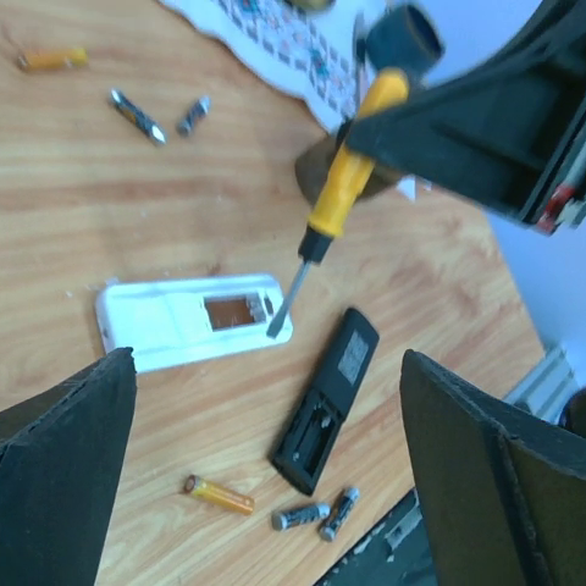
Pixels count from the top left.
Given the gripper's current pointing direction, how far ahead of the fingertips is the screwdriver at (350, 171)? Use cm.
10.7 centimetres

Estimate how far from the lens the golden battery at (214, 493) is. Use cm.
28.6 centimetres

Is the screwdriver at (350, 171) left or right of the robot hand?
right

